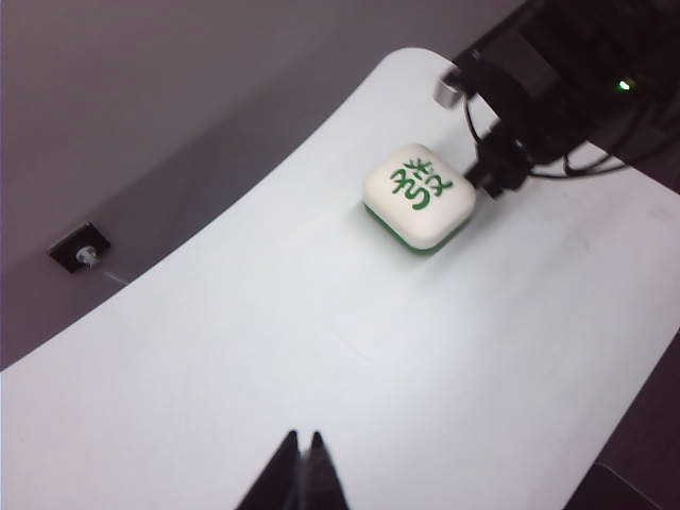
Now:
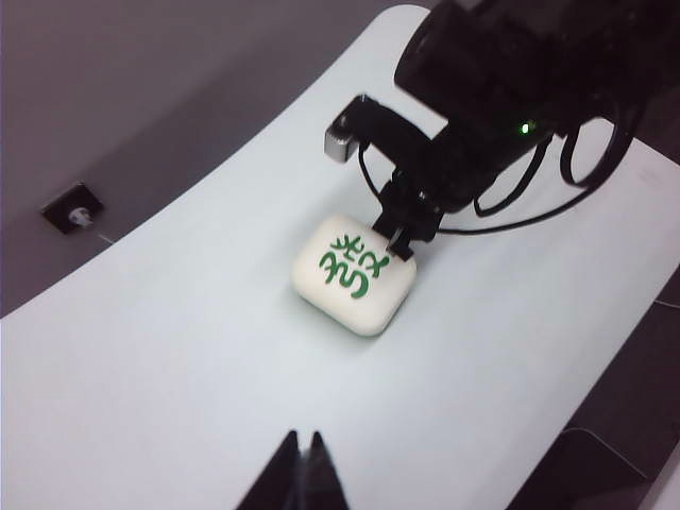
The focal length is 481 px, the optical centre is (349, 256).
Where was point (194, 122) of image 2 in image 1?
[201, 160]
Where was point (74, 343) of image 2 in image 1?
[81, 395]
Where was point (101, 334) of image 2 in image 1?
[108, 385]
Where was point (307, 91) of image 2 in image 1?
[314, 133]
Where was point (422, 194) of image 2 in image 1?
moved
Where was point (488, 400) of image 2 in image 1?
[507, 450]
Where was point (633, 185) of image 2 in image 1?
[646, 222]
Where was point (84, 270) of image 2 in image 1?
[91, 318]
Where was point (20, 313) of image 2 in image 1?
[27, 364]
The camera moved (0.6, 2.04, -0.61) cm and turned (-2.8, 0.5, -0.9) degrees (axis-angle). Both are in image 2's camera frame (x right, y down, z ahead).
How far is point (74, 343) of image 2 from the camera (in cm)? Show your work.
Same point in image 1: (81, 395)
Lens distortion: small
With the camera's turn undone = (81, 395) rotated by (2.8, -0.5, 0.9) degrees = (77, 366)
Shift in y = 366 - 343 = 23 px
Pixels from centre = 366 - 256 = 110 px
Depth = (focal length * move down - pixels from centre * move ahead) / shift = (481 * 2.04 - 110 * (-0.61)) / 23 = (981.24 - (-67.1)) / 23 = 1048.34 / 23 = 45.6 cm
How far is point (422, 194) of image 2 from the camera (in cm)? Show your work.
Same point in image 1: it moved, so can't triangulate
Depth by eye ≈ 39.2 cm
